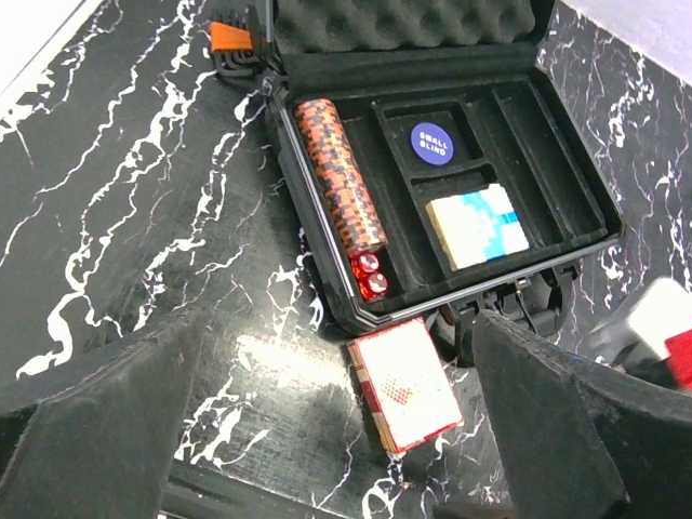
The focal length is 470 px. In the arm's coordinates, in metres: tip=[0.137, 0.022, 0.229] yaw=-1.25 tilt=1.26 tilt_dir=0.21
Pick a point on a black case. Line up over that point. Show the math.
Black case: pixel (410, 60)
Where the gripper would land: (237, 386)
Offset right in the picture: about 0.121 m
Offset up in the picture: about 0.287 m
Picture right, in the arm's axes = (cos(yaw), sin(yaw)) = (cos(-1.25), sin(-1.25)) = (0.315, -0.949)
Picture up, in the arm's axes = (-sin(yaw), cos(yaw)) = (0.949, 0.315)
Move = offset right * picture right + offset up * picture up = 0.121 * (0.315, -0.949) + 0.287 * (0.949, 0.315) = (0.310, -0.024) m
New position = tip + move = (0.137, 0.022) + (0.310, -0.024) = (0.447, -0.002) m
Length of the move = sqrt(0.310^2 + (-0.024)^2) = 0.311 m
Already lined up (within 0.02 m)? 0.311 >= 0.02, so no
